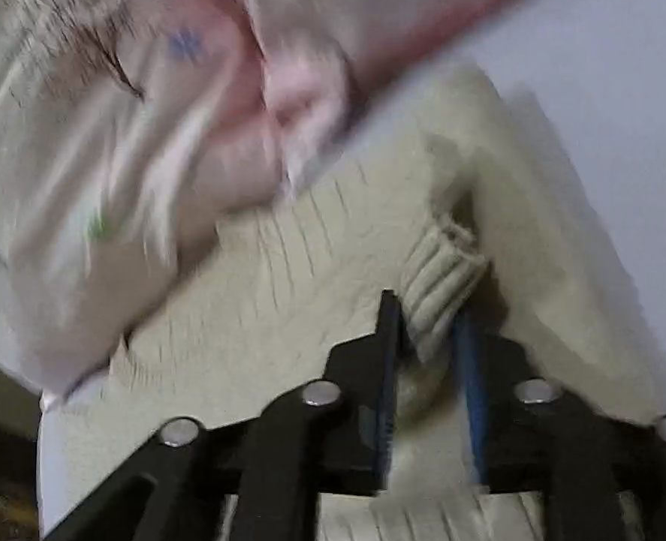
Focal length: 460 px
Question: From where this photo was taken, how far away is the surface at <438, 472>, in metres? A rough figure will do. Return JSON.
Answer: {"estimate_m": 0.14}

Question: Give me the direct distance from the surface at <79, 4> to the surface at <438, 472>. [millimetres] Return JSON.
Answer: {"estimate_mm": 264}

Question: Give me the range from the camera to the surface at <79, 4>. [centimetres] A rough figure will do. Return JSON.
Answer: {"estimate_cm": 18}

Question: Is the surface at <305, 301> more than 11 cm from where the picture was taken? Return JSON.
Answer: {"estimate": true}

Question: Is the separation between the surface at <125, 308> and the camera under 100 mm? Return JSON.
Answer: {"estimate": false}

